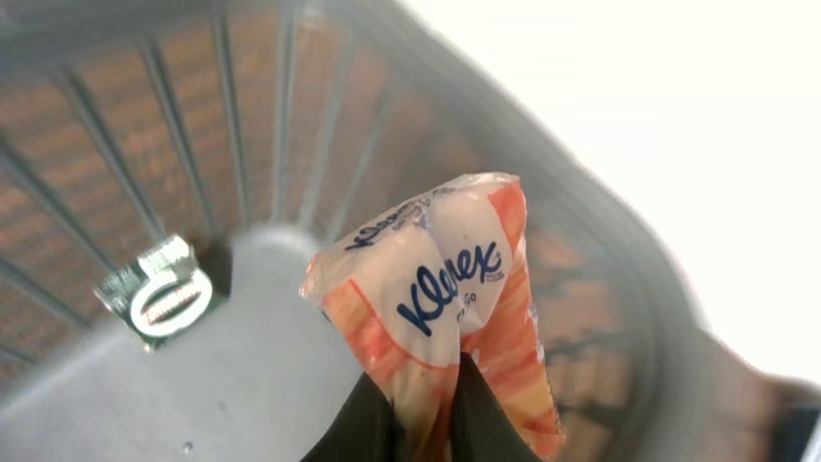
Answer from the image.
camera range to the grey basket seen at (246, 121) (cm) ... 27
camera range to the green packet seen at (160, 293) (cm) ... 29
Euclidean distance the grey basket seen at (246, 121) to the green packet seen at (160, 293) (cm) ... 14
